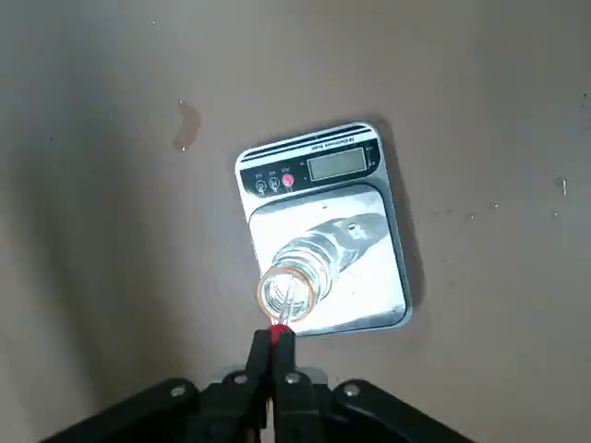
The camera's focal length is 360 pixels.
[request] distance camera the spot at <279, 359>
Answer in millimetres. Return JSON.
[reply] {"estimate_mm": 122}
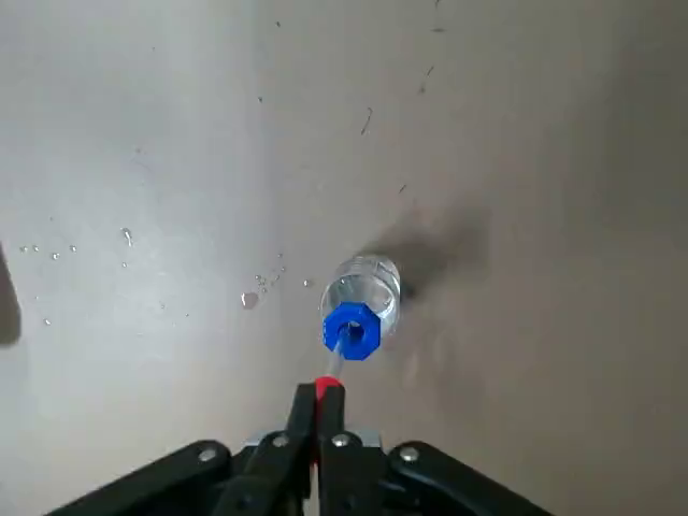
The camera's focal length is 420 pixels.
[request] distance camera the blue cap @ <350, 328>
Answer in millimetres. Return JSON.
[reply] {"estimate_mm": 254}
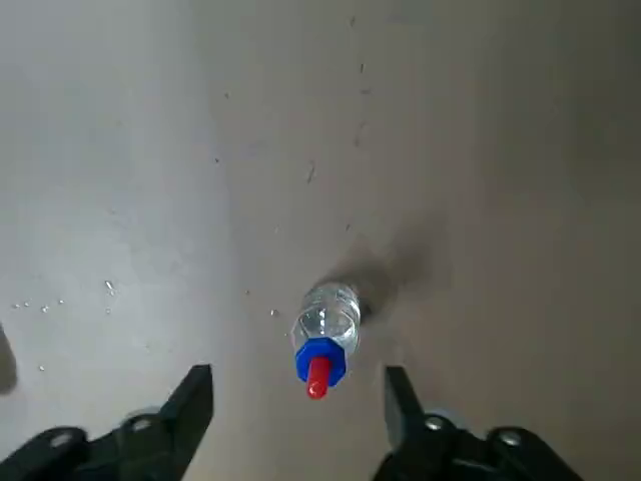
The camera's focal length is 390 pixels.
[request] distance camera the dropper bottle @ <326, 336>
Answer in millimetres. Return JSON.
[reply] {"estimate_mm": 283}
